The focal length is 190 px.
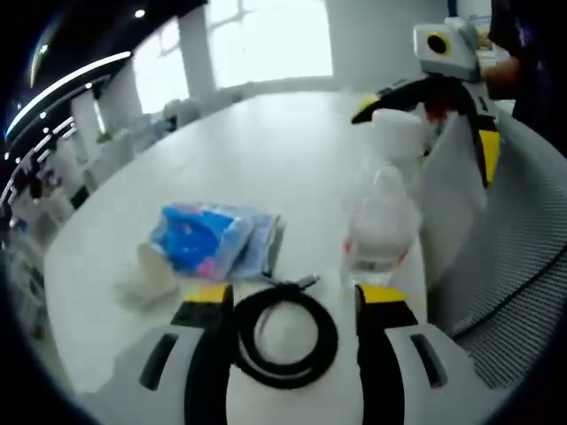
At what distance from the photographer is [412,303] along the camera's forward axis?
158 mm

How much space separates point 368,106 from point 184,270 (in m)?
0.308

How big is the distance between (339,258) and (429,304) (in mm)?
135

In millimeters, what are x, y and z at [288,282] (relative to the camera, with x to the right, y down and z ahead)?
(-3, 78, 186)

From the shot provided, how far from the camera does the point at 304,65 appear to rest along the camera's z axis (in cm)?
189.6

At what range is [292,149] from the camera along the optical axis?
1.610 ft

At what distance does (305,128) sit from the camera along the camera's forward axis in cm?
62.3

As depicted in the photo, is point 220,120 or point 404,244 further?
point 220,120

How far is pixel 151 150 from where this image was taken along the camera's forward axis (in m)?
0.756

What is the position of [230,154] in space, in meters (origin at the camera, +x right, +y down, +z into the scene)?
(-0.175, -0.155, 0.509)

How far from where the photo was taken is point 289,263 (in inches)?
8.85

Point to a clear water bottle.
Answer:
(380, 232)

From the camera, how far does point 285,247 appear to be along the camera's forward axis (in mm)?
244

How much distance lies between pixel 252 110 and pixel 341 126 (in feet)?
2.229

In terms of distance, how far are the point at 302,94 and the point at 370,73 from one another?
43.13 inches

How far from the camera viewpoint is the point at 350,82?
1.878 m

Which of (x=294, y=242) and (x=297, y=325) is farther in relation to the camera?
(x=294, y=242)

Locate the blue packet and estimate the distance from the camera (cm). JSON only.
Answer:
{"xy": [211, 239], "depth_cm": 21.1}

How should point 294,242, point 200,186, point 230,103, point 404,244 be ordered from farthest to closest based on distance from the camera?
point 230,103, point 200,186, point 294,242, point 404,244
